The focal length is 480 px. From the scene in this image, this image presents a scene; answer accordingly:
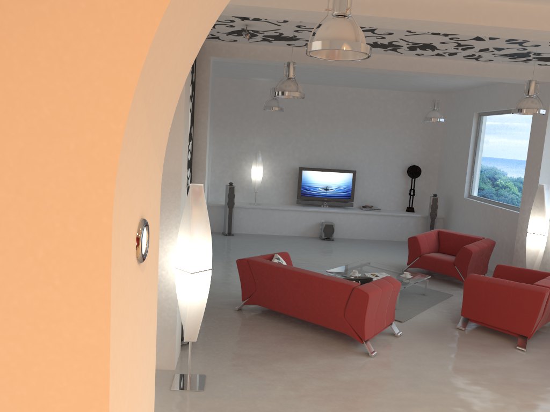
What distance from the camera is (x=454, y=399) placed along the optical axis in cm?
425

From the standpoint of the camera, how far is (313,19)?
172 inches

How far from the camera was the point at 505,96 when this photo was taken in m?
8.80

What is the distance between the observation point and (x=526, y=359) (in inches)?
203

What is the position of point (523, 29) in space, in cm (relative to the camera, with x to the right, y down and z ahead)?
(222, -157, 425)

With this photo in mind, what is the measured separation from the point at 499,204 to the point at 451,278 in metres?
1.89

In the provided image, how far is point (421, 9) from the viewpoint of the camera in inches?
163

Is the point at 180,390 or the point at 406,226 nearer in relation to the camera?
the point at 180,390

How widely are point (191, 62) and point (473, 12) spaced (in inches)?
147

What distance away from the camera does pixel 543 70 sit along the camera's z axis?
7.10 m

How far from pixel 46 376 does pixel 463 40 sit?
235 inches

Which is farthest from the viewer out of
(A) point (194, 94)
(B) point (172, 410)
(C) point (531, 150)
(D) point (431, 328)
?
(C) point (531, 150)

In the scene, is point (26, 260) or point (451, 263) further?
point (451, 263)

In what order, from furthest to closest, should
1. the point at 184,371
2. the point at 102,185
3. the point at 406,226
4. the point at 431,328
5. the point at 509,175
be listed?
the point at 406,226
the point at 509,175
the point at 431,328
the point at 184,371
the point at 102,185

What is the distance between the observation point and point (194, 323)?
4.10 meters

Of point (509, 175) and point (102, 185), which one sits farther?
point (509, 175)

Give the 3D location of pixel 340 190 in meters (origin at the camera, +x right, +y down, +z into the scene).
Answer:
(1.55, -0.38, 11.29)

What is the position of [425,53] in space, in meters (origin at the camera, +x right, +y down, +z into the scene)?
(2.09, -2.12, 6.65)

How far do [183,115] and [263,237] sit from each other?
6.65m

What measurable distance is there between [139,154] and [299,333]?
4.78 meters

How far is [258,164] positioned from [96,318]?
1013 centimetres

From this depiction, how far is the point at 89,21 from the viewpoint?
31.1 inches

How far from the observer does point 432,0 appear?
4127 millimetres
